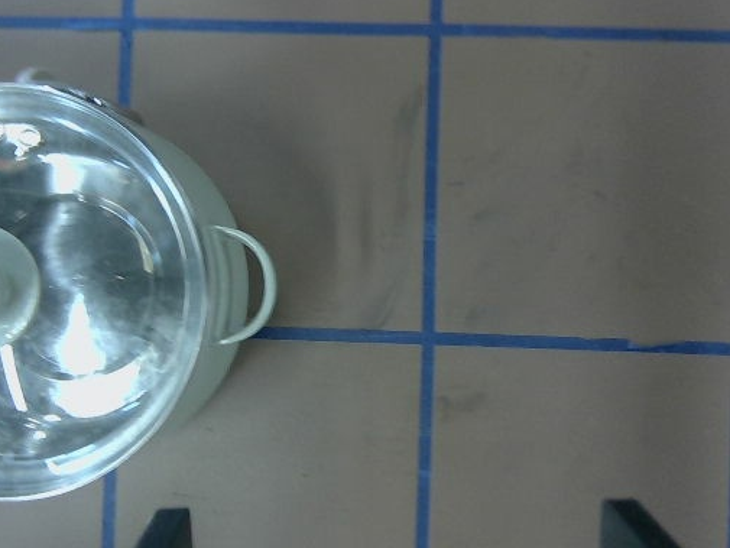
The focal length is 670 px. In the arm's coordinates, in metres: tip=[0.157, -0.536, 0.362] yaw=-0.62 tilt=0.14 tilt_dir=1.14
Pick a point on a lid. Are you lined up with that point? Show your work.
Lid: at (41, 276)
Where the gripper would land: (372, 368)
Offset right in the picture ≈ -0.197 m
Offset up in the picture ≈ 0.069 m
Picture right, in the arm's axes = (cos(yaw), sin(yaw)) = (cos(-0.62), sin(-0.62)) = (0.814, -0.581)
Picture up, in the arm's axes = (-sin(yaw), cos(yaw)) = (0.581, 0.814)
Move = offset right · picture right + offset up · picture up = -0.197 · (0.814, -0.581) + 0.069 · (0.581, 0.814) = (-0.120, 0.171) m
Target = tip + move = (0.157, -0.536) + (-0.120, 0.171) = (0.037, -0.365) m
Distance to move = √((-0.120)² + 0.171²) = 0.209 m
Lined up (within 0.02 m)? 0.209 ≥ 0.02, so no
